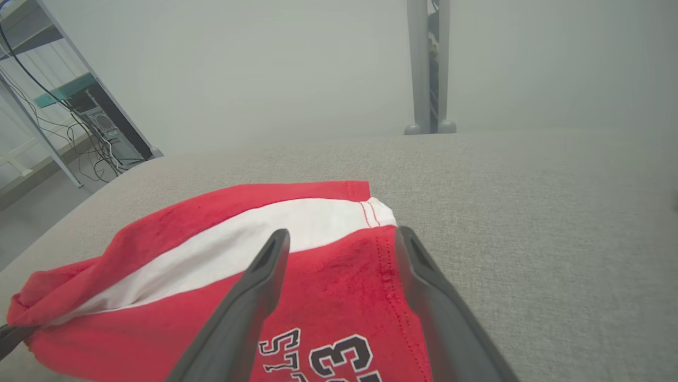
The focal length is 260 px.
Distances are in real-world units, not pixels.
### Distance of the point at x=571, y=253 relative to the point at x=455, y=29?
Around 46.8cm

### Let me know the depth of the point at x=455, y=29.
Around 46.5cm

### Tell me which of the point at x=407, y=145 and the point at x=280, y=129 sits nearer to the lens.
The point at x=407, y=145

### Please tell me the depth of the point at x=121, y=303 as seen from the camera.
Around 16.7cm

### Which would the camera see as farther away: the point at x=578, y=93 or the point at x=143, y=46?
The point at x=143, y=46

